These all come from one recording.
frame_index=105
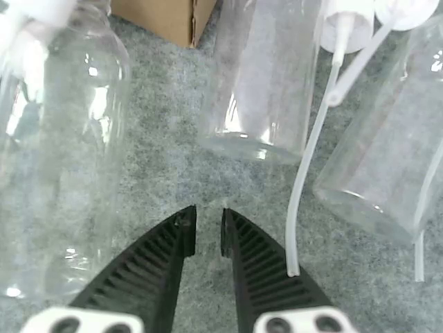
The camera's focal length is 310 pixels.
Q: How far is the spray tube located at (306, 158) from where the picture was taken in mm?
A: 147
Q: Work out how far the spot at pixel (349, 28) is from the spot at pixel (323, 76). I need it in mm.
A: 27
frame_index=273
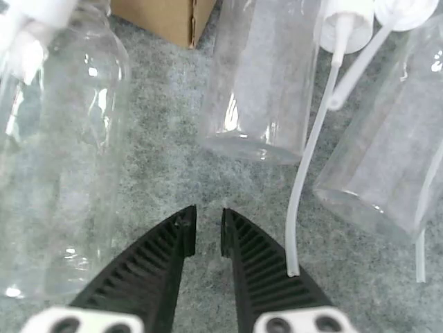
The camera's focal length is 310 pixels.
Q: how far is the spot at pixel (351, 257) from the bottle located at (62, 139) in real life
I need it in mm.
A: 144
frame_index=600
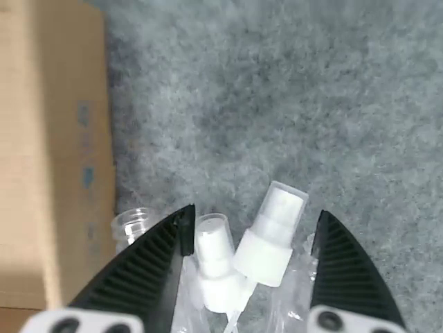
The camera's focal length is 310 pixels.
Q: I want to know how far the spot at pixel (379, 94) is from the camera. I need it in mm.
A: 143
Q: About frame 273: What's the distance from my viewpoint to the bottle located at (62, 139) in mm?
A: 141
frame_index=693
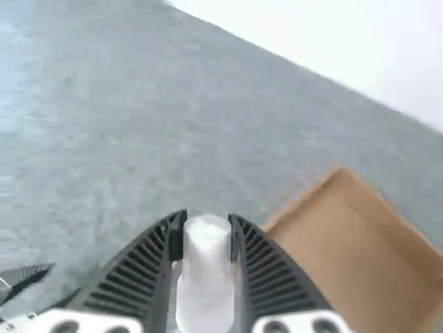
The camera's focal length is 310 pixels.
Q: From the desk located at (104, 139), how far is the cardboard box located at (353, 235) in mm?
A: 365
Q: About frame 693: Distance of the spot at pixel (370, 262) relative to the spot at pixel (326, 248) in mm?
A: 55
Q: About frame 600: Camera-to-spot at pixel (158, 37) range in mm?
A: 141
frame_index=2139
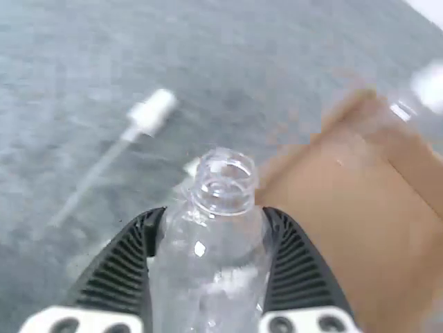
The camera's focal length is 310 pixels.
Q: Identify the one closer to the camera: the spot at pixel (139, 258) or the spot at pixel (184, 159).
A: spot at pixel (139, 258)
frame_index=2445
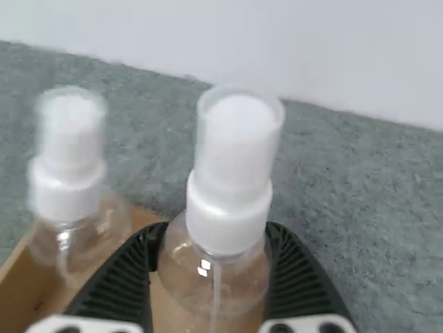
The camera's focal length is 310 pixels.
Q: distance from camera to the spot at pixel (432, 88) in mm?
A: 377
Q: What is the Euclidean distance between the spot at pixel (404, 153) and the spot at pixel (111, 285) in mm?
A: 369
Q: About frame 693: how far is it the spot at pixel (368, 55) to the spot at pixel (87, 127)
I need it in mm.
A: 445
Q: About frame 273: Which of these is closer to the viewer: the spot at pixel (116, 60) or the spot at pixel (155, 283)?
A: spot at pixel (155, 283)
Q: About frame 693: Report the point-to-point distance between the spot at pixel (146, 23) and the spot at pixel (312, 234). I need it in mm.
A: 471
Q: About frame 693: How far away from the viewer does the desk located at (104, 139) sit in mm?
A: 449
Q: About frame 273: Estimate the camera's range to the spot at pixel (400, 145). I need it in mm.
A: 151
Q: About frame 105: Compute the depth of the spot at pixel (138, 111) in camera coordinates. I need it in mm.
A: 142
